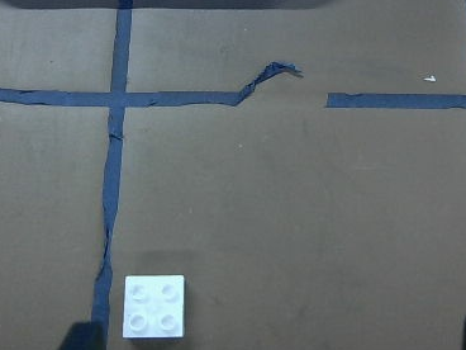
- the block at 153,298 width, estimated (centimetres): 3
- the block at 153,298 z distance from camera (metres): 0.32
